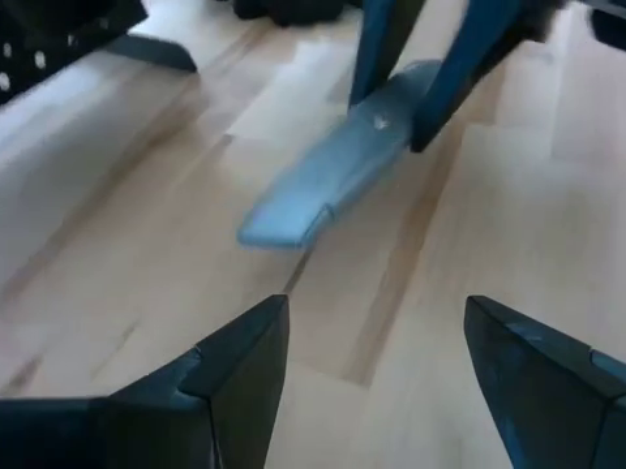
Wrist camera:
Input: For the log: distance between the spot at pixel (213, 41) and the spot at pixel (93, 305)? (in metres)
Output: 0.233
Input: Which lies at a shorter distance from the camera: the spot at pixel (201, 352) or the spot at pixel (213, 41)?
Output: spot at pixel (201, 352)
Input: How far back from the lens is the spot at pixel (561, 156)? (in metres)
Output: 0.198
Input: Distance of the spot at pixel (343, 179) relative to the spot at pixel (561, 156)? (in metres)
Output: 0.115
